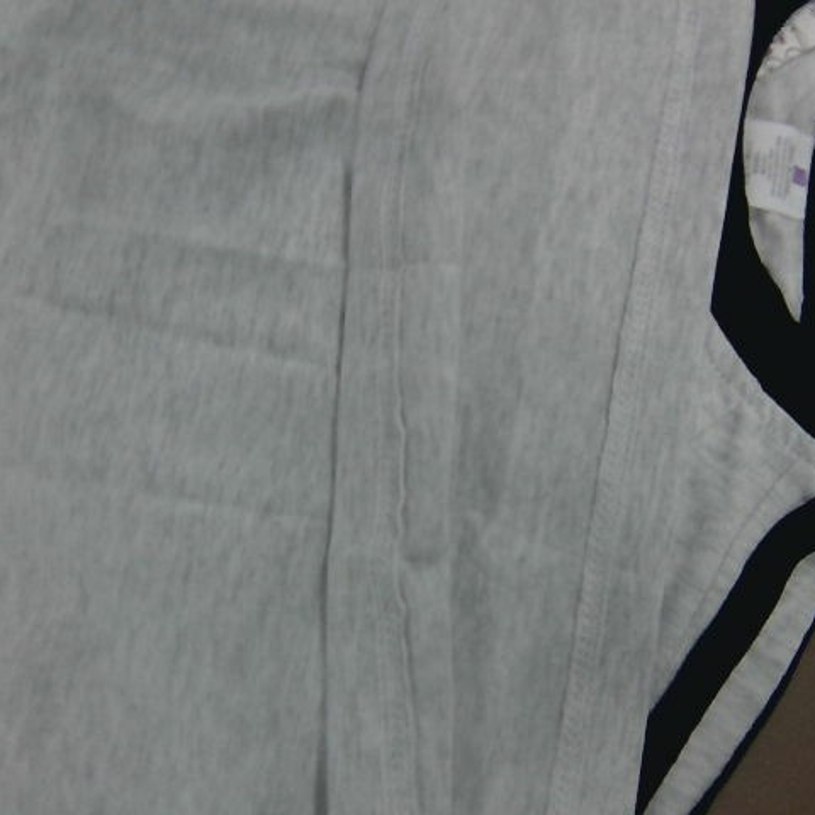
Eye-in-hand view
1. What's the camera's distance to the small label located at x=778, y=151?
about 8.8in
2. Before I do anything, I need to know how wide the small label located at x=778, y=151 is.
about 0.7in
